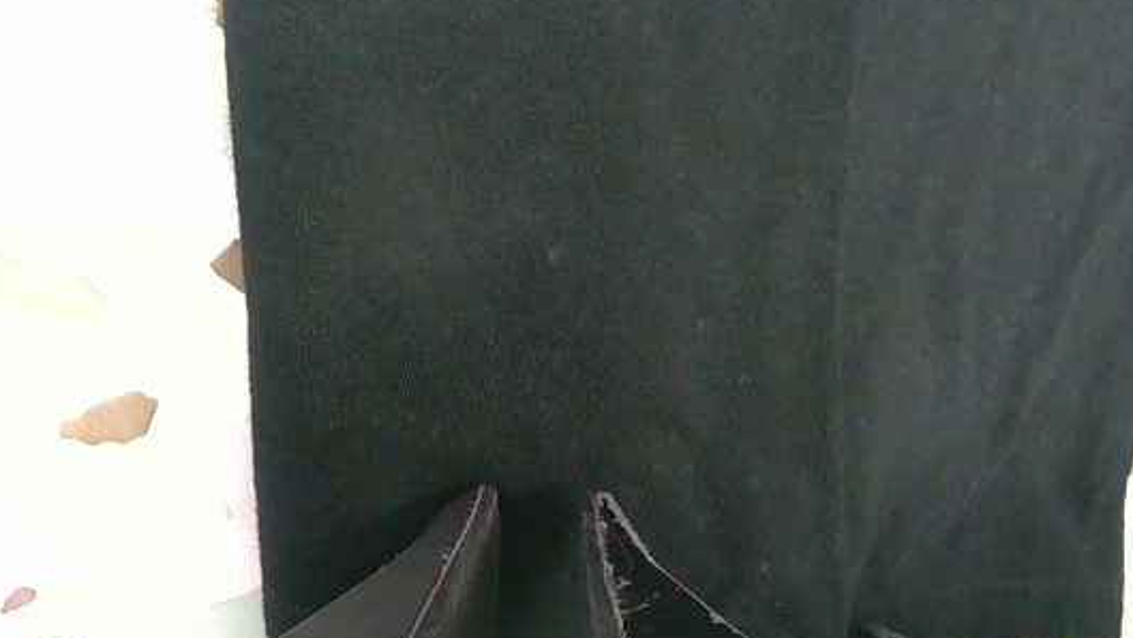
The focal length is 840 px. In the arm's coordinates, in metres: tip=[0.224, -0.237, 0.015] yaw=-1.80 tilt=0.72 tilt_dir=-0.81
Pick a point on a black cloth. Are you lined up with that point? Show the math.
Black cloth: at (737, 191)
Going straight down, the gripper lands at: (525, 495)
Offset right in the picture: about 0.044 m
Offset up in the picture: about 0.054 m
Picture right, in the arm's axes = (cos(yaw), sin(yaw)) = (cos(-1.80), sin(-1.80)) = (-0.227, -0.974)
Picture up, in the arm's axes = (-sin(yaw), cos(yaw)) = (0.974, -0.227)
Move = offset right * picture right + offset up * picture up = 0.044 * (-0.227, -0.974) + 0.054 * (0.974, -0.227) = (0.043, -0.055) m
Goal = tip + move = (0.224, -0.237) + (0.043, -0.055) = (0.267, -0.292) m
Distance to move = sqrt(0.043^2 + (-0.055)^2) = 0.070 m
Lined up (within 0.02 m)? 0.070 >= 0.02, so no
